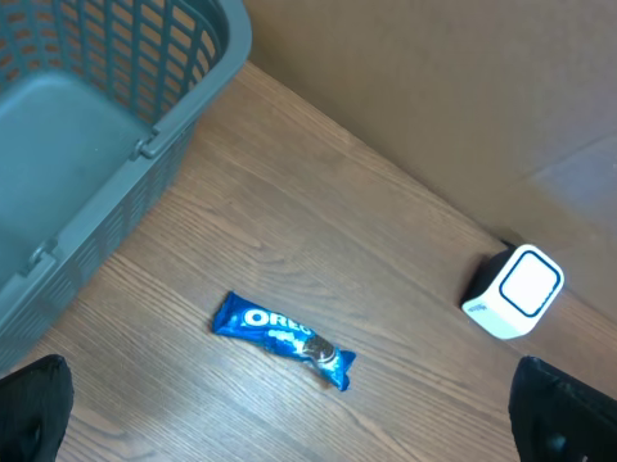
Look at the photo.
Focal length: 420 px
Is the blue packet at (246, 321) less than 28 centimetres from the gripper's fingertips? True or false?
false
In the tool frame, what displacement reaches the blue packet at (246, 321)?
left by 5.0 centimetres, down by 25.2 centimetres and forward by 34.4 centimetres
